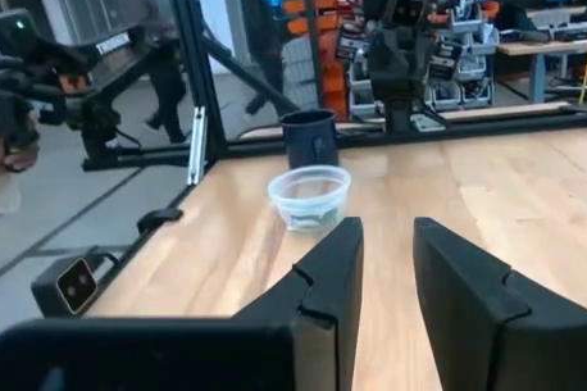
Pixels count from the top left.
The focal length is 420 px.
### Must the end effector translate rightward to align with the cup? (yes/no)
No.

### How far forward along the tool axis does the cup sit relative to the gripper's fingertips (centimeters)?
34.9 cm.

